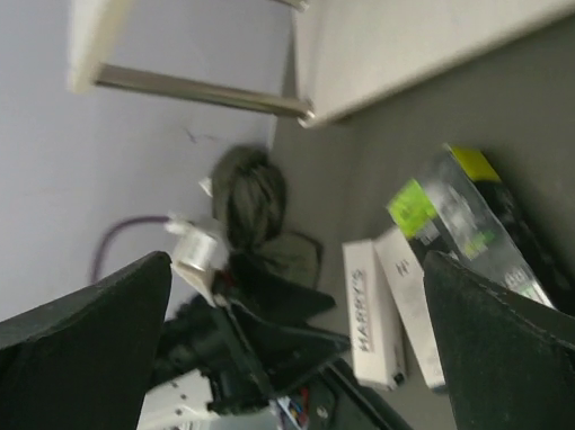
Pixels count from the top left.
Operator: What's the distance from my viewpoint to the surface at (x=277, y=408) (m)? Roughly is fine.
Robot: 0.76 m.
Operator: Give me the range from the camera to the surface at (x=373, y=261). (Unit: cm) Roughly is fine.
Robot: 52 cm.
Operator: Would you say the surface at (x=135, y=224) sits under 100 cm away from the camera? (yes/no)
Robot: Yes.
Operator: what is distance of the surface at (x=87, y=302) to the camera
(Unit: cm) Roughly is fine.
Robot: 10 cm.
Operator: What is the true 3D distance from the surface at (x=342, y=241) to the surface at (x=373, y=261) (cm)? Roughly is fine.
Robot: 11 cm.
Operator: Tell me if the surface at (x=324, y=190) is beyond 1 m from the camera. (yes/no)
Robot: No.
